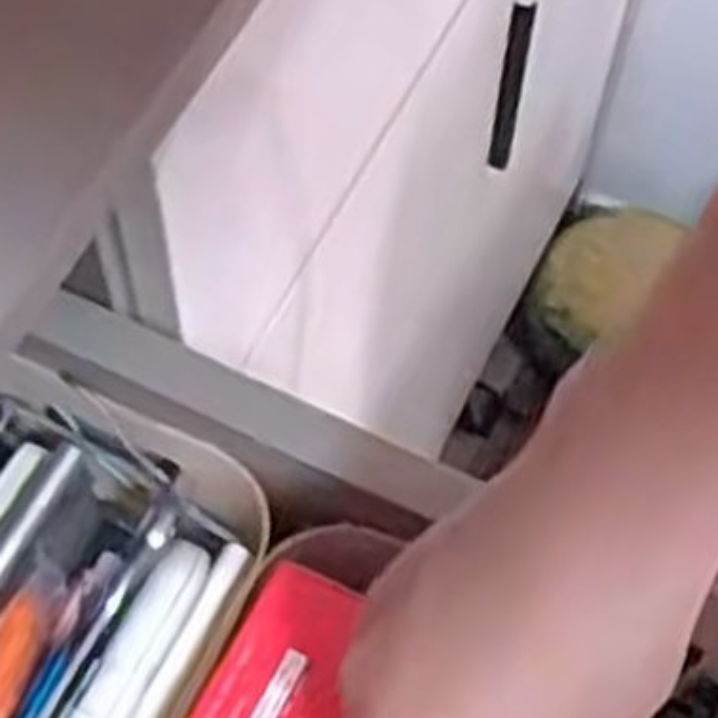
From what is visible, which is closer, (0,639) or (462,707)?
(462,707)

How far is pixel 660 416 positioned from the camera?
0.336 meters

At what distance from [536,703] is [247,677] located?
112 mm

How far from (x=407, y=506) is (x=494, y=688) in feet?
0.382

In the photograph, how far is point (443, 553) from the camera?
348mm

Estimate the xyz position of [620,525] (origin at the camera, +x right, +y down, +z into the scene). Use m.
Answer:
(0.058, 0.037, 0.331)

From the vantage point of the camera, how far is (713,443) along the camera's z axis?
33.2cm

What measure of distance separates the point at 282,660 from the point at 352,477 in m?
0.060

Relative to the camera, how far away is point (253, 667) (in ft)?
1.362

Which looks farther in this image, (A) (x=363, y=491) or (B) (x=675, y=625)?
(A) (x=363, y=491)

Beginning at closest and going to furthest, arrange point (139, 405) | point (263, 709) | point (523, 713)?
1. point (523, 713)
2. point (263, 709)
3. point (139, 405)

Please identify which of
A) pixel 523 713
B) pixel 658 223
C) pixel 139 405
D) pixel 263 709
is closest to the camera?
pixel 523 713

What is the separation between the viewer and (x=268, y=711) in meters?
0.409

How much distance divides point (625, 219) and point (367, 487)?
0.975 meters

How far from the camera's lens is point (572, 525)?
0.333m

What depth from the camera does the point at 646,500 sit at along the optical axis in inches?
13.08

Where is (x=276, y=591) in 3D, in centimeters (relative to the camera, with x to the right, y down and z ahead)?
(-2.4, 6.8, 42.7)

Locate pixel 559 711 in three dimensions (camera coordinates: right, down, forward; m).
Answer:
(0.044, 0.078, 0.328)

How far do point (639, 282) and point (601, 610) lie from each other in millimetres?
1065

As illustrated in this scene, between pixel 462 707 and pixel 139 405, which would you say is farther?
pixel 139 405

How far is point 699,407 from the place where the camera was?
334 millimetres

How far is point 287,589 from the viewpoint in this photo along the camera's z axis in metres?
0.427

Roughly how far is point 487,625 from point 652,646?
0.120ft
